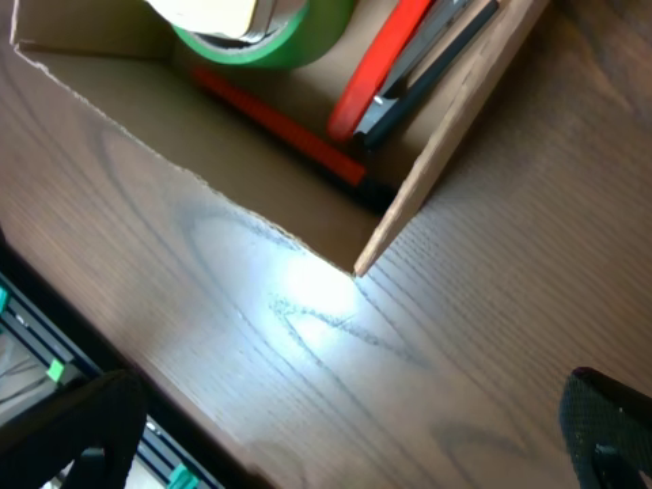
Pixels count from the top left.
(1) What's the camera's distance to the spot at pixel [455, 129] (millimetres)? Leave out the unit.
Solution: 166
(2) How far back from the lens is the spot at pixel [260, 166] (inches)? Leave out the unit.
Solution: 8.7
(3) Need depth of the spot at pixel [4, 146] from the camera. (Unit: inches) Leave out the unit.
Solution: 14.7
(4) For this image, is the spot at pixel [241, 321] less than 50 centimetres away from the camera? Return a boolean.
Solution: true
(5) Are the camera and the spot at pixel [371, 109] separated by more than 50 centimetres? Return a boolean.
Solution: false
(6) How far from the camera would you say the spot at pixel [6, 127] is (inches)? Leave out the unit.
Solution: 14.4
